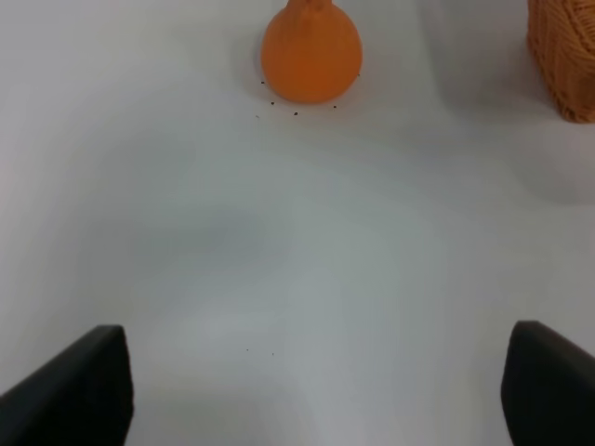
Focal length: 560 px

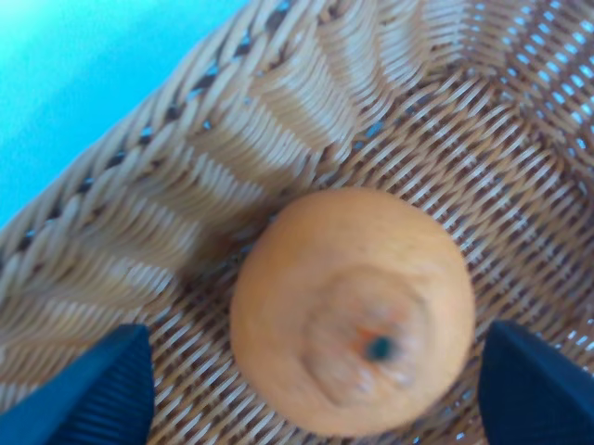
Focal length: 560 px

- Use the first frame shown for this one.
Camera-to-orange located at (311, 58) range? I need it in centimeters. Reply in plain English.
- The distance from the camera to the orange located at (311, 58) is 43.6 cm.
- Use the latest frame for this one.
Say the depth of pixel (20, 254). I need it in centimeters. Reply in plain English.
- The estimated depth of pixel (20, 254) from the camera is 14.7 cm.
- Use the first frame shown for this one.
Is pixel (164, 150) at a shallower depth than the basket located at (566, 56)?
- no
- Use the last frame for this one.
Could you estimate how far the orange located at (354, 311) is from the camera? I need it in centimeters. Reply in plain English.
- Measured from the camera, the orange located at (354, 311) is 15.1 cm away.
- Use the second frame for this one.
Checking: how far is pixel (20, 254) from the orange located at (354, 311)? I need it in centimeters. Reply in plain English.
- The actual distance between pixel (20, 254) and the orange located at (354, 311) is close to 8.8 cm.
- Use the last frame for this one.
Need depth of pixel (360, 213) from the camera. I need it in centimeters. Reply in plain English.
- The picture puts pixel (360, 213) at a depth of 16.3 cm.
